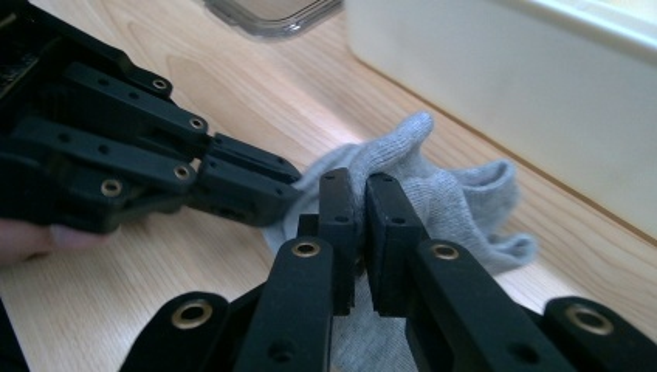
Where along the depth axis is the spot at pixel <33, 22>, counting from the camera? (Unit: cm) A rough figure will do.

About 11 cm.

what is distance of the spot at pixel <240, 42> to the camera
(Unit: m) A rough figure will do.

About 0.23 m.

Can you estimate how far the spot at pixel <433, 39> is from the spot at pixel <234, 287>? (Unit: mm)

About 146 mm.

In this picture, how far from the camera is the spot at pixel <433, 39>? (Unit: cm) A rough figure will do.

About 16 cm.

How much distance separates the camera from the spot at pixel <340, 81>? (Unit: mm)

About 209 mm.

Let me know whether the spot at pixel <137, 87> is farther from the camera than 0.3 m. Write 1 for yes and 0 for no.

0

